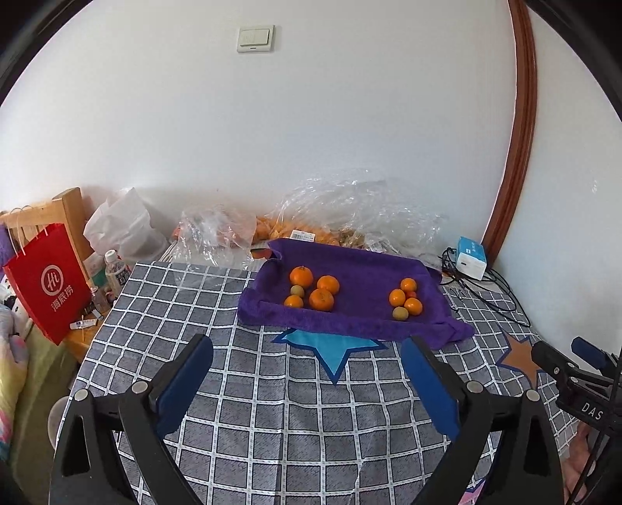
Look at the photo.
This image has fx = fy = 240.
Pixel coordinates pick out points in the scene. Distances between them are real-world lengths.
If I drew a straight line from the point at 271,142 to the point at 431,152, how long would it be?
16.9 inches.
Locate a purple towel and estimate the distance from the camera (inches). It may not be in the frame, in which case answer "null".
350,318, 13.8 inches
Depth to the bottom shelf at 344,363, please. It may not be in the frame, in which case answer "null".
null
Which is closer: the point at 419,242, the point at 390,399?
The point at 390,399.
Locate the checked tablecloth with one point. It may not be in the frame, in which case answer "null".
271,407
